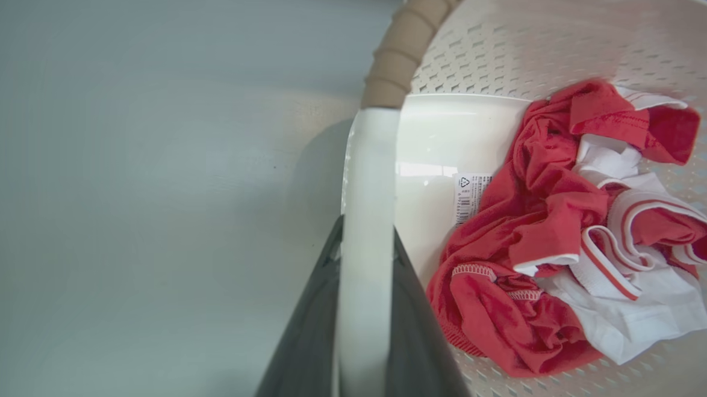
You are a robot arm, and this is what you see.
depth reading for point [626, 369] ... 198 mm
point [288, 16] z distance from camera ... 198 mm
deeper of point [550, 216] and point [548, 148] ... point [548, 148]
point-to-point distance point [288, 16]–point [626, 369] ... 347 mm
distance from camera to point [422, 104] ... 203 mm
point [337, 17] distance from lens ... 205 mm
